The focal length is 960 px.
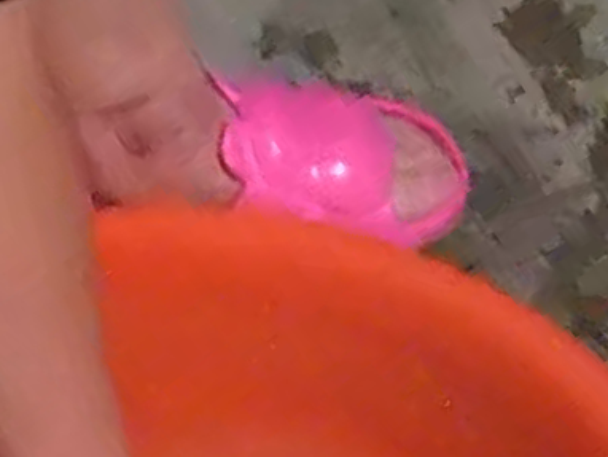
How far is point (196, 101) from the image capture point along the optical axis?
52.0 centimetres

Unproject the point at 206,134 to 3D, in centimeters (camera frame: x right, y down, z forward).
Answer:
(-4.9, -4.7, 51.8)

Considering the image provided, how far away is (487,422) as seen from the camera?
1.235ft

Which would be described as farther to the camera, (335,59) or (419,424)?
(335,59)

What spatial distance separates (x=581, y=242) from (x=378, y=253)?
222mm

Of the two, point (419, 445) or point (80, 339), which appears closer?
point (80, 339)

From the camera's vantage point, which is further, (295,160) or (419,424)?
(295,160)

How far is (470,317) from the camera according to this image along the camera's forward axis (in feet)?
1.241

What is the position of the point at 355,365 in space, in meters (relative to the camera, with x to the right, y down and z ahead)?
(0.022, 0.058, 0.404)

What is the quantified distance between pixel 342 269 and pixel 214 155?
140 mm

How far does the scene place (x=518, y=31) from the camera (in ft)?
2.216

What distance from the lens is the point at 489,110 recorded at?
2.099ft

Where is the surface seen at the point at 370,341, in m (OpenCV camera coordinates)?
(0.027, 0.047, 0.400)

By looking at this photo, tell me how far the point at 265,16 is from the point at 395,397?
356 millimetres

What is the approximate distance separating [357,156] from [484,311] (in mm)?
196

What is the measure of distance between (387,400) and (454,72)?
32.3 centimetres

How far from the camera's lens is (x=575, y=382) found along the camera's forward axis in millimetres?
358

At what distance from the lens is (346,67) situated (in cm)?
66.3

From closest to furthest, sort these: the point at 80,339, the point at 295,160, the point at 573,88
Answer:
1. the point at 80,339
2. the point at 295,160
3. the point at 573,88

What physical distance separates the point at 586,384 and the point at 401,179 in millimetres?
226

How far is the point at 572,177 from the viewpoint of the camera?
0.596 metres

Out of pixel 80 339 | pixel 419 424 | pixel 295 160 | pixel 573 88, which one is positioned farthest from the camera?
pixel 573 88

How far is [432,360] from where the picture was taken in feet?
1.270
